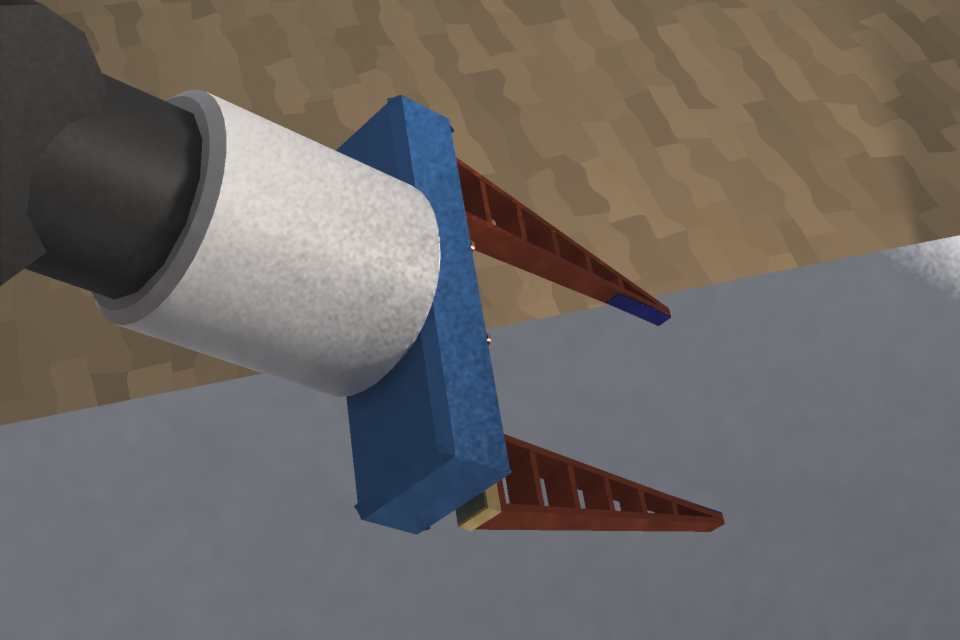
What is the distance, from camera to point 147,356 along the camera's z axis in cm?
212.9

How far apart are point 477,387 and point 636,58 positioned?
2376mm

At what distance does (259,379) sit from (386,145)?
47.6cm

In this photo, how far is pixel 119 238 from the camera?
1.186 feet

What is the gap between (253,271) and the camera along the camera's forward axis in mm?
375

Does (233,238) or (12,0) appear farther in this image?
(233,238)

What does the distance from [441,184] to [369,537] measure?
406 millimetres

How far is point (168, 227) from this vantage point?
0.366 m

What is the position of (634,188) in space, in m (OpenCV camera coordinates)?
(0.251, -0.214, 2.435)

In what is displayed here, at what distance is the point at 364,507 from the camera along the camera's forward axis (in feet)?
1.344

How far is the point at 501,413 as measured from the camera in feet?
2.928

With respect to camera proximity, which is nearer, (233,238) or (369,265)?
(233,238)

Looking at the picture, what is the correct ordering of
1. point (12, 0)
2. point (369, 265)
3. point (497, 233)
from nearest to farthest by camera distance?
point (12, 0), point (369, 265), point (497, 233)

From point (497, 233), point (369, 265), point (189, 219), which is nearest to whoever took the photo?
point (189, 219)

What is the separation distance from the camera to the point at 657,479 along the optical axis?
0.856 metres

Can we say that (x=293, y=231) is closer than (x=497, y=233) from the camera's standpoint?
Yes

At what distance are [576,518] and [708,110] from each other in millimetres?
2232

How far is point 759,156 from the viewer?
2506mm

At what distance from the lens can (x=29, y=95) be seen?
0.333m

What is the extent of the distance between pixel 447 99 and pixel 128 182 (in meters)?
2.281

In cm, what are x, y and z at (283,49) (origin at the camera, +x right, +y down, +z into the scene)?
(-35.6, -49.1, 271.8)

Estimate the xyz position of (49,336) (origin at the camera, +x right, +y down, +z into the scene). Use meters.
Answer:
(-0.619, 0.024, 2.155)

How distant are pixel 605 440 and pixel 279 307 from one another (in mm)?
515
